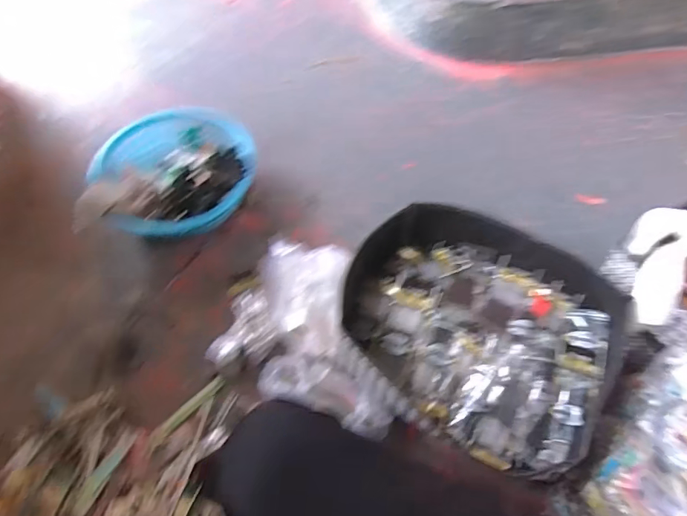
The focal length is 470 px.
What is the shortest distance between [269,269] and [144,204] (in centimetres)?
27.6

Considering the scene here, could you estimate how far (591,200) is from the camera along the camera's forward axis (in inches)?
41.43

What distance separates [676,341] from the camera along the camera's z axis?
28.25 inches

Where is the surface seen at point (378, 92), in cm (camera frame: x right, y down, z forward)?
(9.6, -45.3, 127.4)

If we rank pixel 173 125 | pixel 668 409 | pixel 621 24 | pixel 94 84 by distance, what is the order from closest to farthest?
pixel 668 409 → pixel 173 125 → pixel 621 24 → pixel 94 84

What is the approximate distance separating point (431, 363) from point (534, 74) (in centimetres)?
95.3

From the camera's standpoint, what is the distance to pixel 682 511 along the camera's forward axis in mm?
555

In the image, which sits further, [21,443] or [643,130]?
[643,130]

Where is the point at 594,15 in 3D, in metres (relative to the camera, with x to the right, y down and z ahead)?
(0.664, -0.641, 1.213)

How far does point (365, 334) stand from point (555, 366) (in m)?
0.31

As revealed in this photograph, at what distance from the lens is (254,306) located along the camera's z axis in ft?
2.94

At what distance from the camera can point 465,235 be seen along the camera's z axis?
853 mm

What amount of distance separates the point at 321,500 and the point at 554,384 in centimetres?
49.9

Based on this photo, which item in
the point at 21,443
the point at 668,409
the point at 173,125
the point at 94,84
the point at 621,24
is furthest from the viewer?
the point at 94,84

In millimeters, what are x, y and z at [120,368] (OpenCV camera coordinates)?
(-407, 202, 862)

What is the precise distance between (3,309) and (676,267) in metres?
1.19

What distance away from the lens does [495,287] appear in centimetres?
84.0

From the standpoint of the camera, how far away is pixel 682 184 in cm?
102.4

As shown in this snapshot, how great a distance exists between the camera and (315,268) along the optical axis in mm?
914

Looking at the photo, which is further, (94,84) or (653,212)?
(94,84)

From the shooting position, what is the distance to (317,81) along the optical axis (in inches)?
52.23

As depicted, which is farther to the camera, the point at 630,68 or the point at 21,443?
the point at 630,68

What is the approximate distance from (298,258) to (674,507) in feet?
2.22
